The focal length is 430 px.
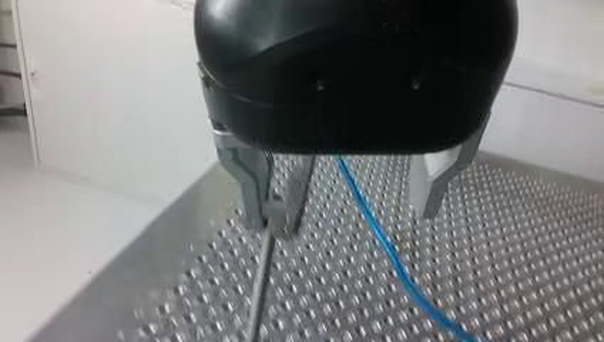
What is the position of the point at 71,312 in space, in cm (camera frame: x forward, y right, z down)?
(29.8, -16.1, 8.8)

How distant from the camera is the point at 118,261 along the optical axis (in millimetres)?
348

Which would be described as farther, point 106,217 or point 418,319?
point 106,217

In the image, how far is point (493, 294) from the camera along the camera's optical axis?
400 millimetres

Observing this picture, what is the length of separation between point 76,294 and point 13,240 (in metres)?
1.224

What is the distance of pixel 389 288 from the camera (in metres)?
0.385

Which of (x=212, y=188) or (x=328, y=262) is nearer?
(x=328, y=262)

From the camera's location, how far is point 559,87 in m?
1.088

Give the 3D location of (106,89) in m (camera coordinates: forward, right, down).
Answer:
(1.393, -0.643, -0.306)

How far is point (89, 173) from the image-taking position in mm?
1570

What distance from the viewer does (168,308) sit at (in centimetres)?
31.8

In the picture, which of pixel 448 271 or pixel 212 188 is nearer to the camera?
pixel 448 271

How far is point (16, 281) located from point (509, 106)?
137.2cm

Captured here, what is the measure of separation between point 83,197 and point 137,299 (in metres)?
1.384

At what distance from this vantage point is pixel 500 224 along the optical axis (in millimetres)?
514

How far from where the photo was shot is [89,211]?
1.473 m

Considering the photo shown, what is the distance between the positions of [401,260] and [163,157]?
119.7 cm
